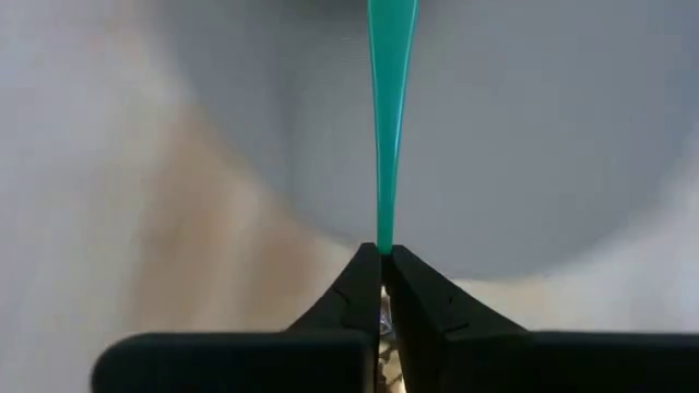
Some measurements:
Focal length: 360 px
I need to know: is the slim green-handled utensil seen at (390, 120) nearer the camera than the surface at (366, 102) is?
Yes.

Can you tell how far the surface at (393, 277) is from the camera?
8.9 cm.

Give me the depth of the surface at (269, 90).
17.9 cm.

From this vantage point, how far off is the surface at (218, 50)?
17.5 cm.

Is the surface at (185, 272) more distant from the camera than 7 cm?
Yes.

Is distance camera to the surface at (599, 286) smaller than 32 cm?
Yes.

